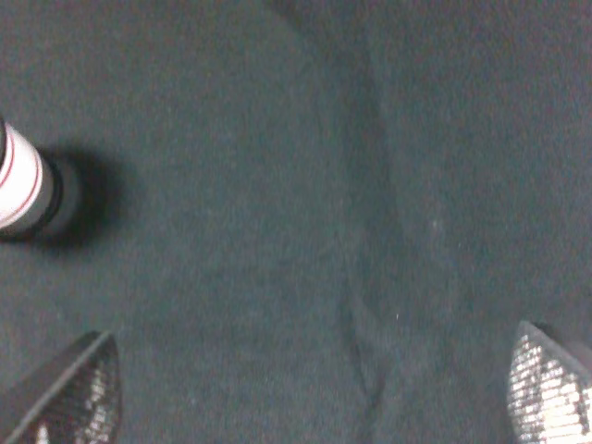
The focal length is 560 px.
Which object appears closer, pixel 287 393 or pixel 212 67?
pixel 287 393

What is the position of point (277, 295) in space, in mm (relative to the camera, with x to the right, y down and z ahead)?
(-16, 55, 427)

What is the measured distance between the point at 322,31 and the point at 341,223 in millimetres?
169

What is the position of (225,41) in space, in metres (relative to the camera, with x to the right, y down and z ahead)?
(-0.061, -0.154, 0.479)

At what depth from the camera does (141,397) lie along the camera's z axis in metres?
0.41

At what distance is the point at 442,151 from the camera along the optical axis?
0.46 metres

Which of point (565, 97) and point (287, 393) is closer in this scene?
point (287, 393)

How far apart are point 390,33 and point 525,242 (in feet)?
0.68

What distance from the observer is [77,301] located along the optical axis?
0.42 metres

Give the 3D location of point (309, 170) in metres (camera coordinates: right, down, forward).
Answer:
(0.009, -0.042, 0.452)

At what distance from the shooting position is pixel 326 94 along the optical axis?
46.8 cm

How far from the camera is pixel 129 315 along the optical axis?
422 mm

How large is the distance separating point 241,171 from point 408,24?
19.2 centimetres

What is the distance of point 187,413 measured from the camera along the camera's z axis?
0.41 metres

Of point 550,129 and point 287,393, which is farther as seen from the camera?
point 550,129

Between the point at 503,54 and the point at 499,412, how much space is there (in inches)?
11.35

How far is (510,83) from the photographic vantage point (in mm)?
472

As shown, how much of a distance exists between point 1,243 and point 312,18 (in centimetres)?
31.0

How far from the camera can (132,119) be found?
461 mm

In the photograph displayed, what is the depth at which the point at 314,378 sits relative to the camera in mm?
411

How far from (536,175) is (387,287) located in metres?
0.15
